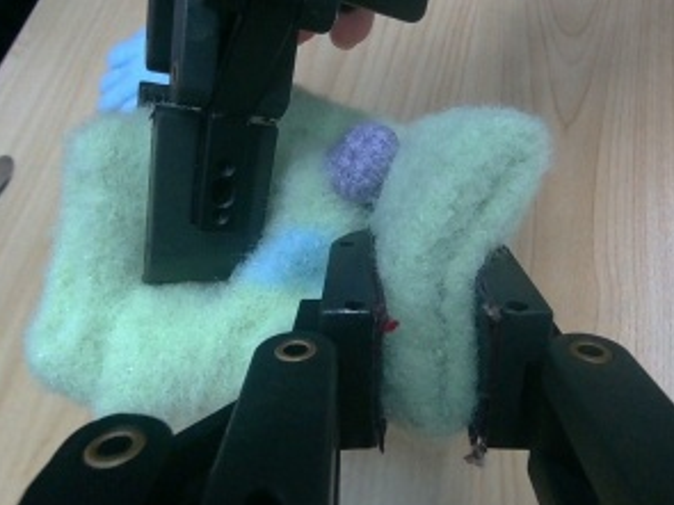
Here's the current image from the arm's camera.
1. please estimate depth for the fuzzy green glove at (x=261, y=266)
Roughly 9.5 cm.
2. Distance of the surface at (x=661, y=151) relative to the fuzzy green glove at (x=261, y=266)?
Somewhere around 14.9 cm.
3. Work out how far the surface at (x=259, y=110) is from the camera's viewpoint.
Roughly 8.1 cm from the viewpoint.
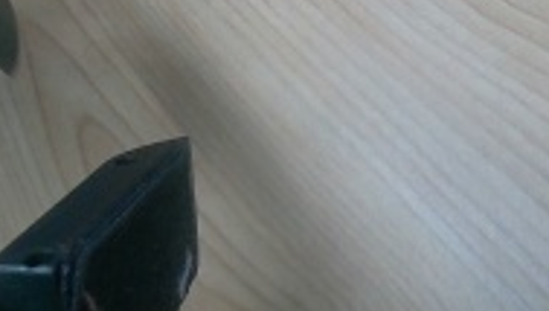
4. please estimate depth for the surface at (x=294, y=114)
Roughly 16.6 cm.
5. Distance of the surface at (x=280, y=149) relative to the surface at (x=210, y=297)?
Somewhere around 4.1 cm.
6. Work out how far the surface at (x=431, y=108) is from the camera's viewpoint.
Roughly 15.9 cm from the viewpoint.
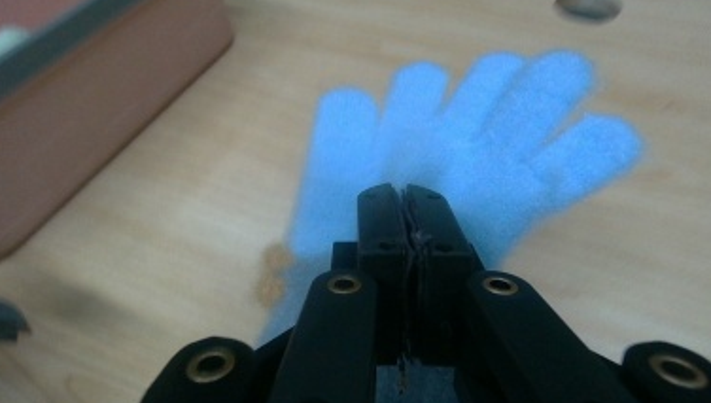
7. please estimate depth for the surface at (x=696, y=114)
Roughly 25.7 cm.
8. Distance of the surface at (x=72, y=17) relative to the surface at (x=290, y=297)?
Somewhere around 18.1 cm.
9. Work out how far the surface at (x=691, y=171) is from the camera's viewpoint.
Roughly 23.2 cm from the viewpoint.
